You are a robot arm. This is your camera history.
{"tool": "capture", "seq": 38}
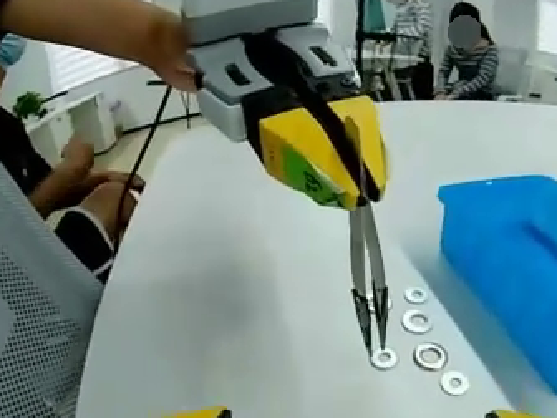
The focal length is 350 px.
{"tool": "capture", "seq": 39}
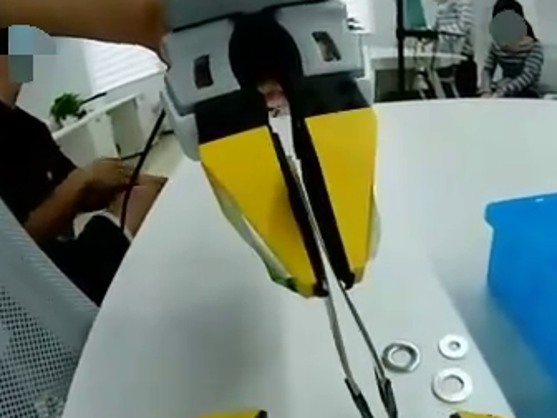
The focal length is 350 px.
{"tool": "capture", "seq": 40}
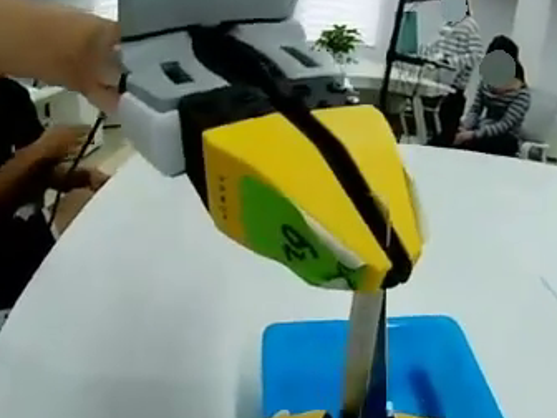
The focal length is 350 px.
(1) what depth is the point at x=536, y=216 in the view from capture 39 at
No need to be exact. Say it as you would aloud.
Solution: One hundred sixty-five millimetres.
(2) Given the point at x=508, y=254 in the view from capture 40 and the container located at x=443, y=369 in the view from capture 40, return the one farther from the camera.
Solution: The point at x=508, y=254 in the view from capture 40.
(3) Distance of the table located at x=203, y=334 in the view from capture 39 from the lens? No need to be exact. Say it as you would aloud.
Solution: One hundred ninety-eight millimetres.
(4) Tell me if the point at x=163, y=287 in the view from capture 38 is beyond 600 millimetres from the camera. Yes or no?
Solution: No.
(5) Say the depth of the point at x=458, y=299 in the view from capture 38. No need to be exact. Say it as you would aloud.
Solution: Two hundred millimetres.
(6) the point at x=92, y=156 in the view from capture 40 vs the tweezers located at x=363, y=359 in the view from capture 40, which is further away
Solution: The point at x=92, y=156 in the view from capture 40.
